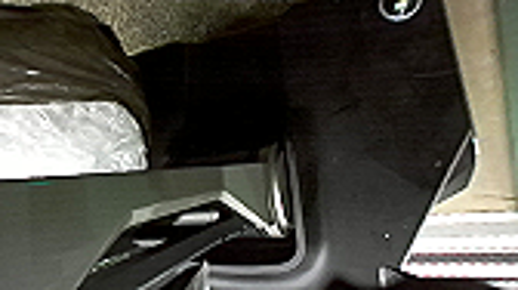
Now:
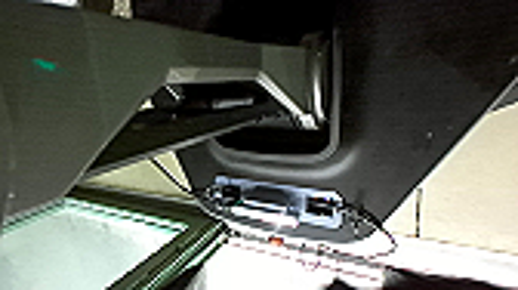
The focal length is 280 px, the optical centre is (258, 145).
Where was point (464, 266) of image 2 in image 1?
out of view
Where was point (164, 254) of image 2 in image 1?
out of view
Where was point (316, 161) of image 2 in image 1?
[287, 270]
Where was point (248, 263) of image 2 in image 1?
out of view
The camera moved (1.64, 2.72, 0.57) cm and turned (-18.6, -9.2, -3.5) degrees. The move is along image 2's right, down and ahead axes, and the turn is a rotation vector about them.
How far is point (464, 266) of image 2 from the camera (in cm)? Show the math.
Same point in image 1: out of view, so can't triangulate
Depth by eye ≈ 66.3 cm
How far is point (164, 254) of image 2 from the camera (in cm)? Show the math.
Same point in image 1: out of view, so can't triangulate
Depth by eye ≈ 86.5 cm
